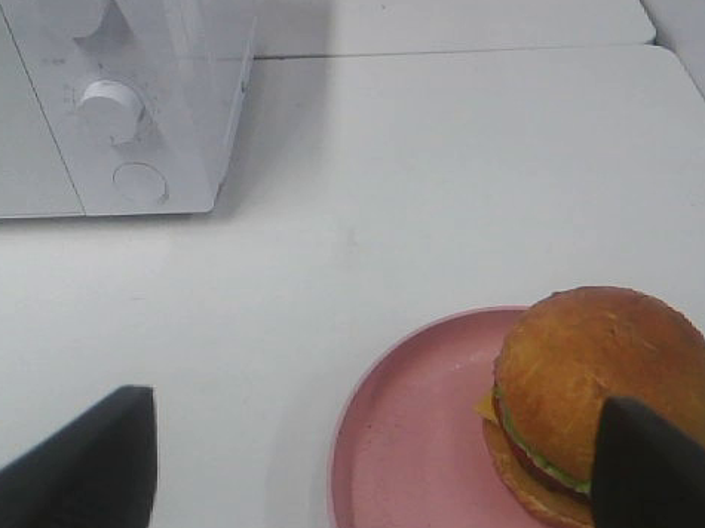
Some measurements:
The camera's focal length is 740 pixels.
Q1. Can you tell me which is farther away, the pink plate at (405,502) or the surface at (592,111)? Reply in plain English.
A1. Comparing the pink plate at (405,502) with the surface at (592,111), the object at greater depth is the surface at (592,111).

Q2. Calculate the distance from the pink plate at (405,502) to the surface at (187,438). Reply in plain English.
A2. The 3D distance between the pink plate at (405,502) and the surface at (187,438) comes to 0.126 metres.

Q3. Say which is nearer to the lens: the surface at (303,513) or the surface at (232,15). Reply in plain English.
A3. In the depth comparison of the surface at (303,513) and the surface at (232,15), the closer one is the surface at (303,513).

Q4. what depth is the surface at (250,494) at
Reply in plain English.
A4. The surface at (250,494) lies at roughly 0.389 metres from the camera.

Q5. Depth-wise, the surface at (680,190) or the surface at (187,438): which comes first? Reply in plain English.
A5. Comparing the surface at (680,190) and the surface at (187,438), the smaller distance from the camera belongs to the surface at (187,438).

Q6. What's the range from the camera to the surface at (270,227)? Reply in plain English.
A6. Relative to the camera, the surface at (270,227) sits at a depth of 0.539 metres.

